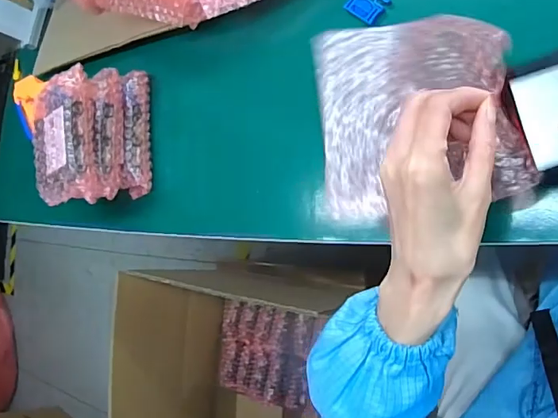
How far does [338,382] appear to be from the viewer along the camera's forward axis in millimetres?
309

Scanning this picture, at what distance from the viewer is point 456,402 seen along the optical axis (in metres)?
0.51

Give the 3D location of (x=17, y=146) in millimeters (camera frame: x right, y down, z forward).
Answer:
(-421, -91, 700)

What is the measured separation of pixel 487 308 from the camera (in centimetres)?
54.8

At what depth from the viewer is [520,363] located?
49.7 centimetres

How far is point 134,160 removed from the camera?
503mm

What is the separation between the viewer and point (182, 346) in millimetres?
919

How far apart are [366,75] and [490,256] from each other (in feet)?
1.16

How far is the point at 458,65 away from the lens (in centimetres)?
29.7

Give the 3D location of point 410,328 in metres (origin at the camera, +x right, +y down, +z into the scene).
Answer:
(0.078, 0.073, 0.283)

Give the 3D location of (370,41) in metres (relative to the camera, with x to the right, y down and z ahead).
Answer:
(0.067, -0.124, 0.346)

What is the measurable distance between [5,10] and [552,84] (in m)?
0.76

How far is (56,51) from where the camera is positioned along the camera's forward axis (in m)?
0.64

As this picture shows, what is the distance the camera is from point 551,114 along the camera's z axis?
0.26m
